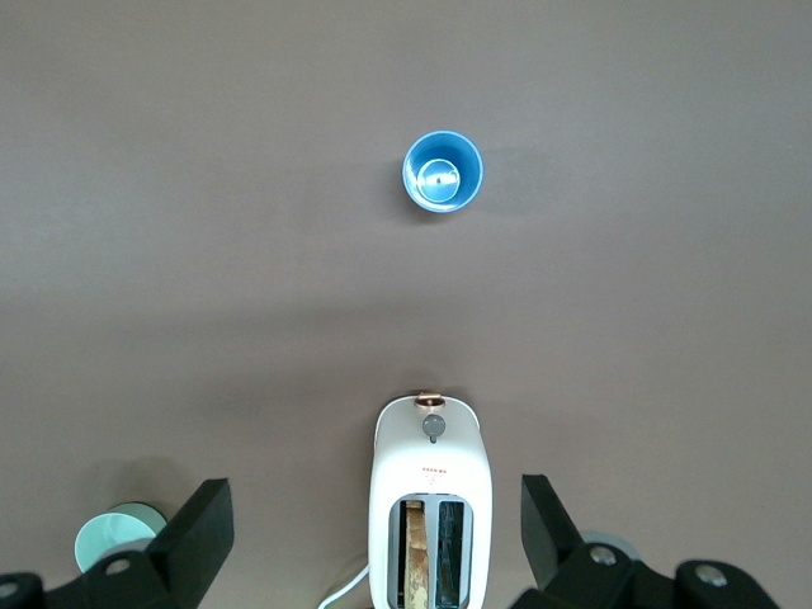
Query: My hand camera: how far up or down to the toaster at [429, 501] from my aim?
Result: Down: 17.3 centimeters
Query: how much to nudge the hand left or right for the toaster at [429, 501]
Result: Right: 3.4 centimeters
Query: fingertips to the toaster at [429, 501], forward component along the tool axis only?
Result: 30.9 centimeters
